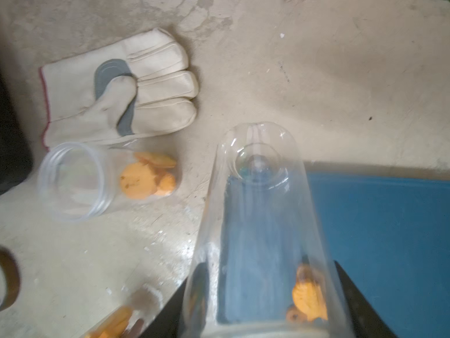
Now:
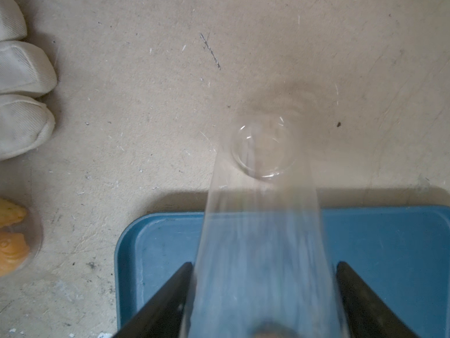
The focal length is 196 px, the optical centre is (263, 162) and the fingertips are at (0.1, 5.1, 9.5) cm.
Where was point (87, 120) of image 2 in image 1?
[211, 113]
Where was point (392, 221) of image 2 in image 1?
[412, 191]
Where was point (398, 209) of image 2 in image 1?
[418, 183]
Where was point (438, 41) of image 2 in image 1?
out of view
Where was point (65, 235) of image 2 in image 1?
[193, 179]
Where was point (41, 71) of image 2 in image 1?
[194, 85]
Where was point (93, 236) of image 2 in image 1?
[207, 181]
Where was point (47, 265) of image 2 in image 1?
[182, 196]
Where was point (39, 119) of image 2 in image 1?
[191, 111]
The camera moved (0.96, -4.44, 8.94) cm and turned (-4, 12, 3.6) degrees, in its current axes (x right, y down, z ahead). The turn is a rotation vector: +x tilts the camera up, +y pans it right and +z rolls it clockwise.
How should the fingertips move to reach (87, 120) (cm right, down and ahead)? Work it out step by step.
Same point in image 1: (211, 113)
Lens distortion: small
Without the rotation = (211, 113) rotated by (4, -12, -3.6) degrees = (158, 98)
Shift in x = 158 - 87 = 71 px
Pixels from centre = 158 - 263 = -105 px
Depth = (focal length * move right - pixels from centre * move ahead) / shift = (196 * 0.96 - (-105) * 8.94) / 71 = (188.16 - (-938.7)) / 71 = 1126.86 / 71 = 15.9 cm
Right of the camera: about -14.4 cm
Down from the camera: about -3.2 cm
From the fingertips = (right, down, depth) - fingertips = (-14.4, -3.2, 15.9) - (0.1, 5.1, 9.5) = (-14.5, -8.3, 6.4) cm
Would closing now pinch that exact spot? no
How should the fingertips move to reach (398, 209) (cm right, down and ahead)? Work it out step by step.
Same point in image 1: (418, 183)
Lens distortion: small
Without the rotation = (418, 183) rotated by (4, -12, -3.6) degrees = (360, 160)
Shift in y = 160 - 209 = -49 px
Pixels from centre = 160 - 162 = -2 px
Depth = (focal length * move down - pixels from centre * move ahead) / shift = (196 * (-4.44) - (-2) * 8.94) / (-49) = (-870.24 - (-17.88)) / (-49) = -852.36 / (-49) = 17.4 cm
Right of the camera: about 12.0 cm
Down from the camera: about 3.8 cm
From the fingertips = (right, down, depth) - fingertips = (12.0, 3.8, 17.4) - (0.1, 5.1, 9.5) = (11.9, -1.3, 7.9) cm
Would closing now pinch that exact spot? no
